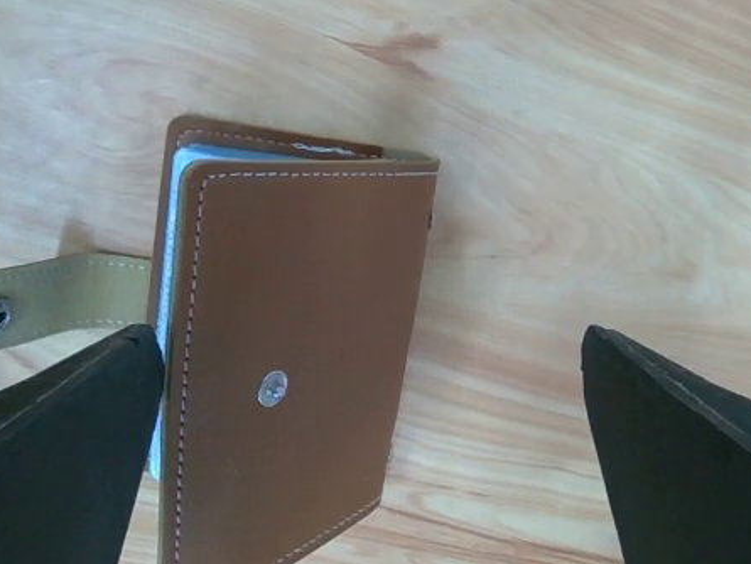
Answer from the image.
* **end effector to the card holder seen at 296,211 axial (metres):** 0.021
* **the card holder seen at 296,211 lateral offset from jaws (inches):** left by 0.4
